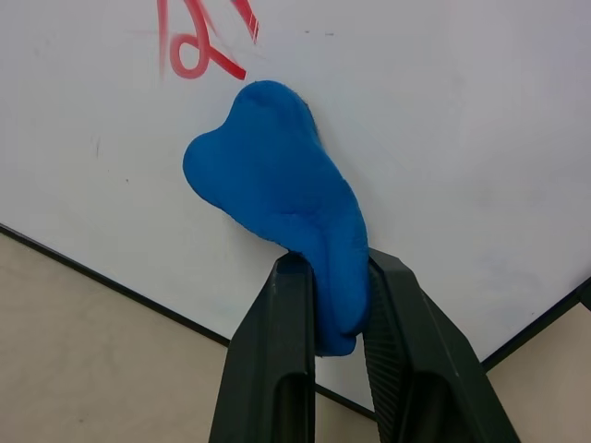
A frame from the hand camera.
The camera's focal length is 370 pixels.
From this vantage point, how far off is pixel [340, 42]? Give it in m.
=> roughly 0.096 metres
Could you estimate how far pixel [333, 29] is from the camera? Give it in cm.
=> roughly 9.5 centimetres
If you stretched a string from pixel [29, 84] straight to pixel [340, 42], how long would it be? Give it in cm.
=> roughly 10.0 centimetres
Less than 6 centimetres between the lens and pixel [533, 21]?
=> no
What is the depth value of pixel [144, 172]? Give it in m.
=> roughly 0.124 metres
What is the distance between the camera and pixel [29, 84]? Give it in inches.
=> roughly 4.6 inches
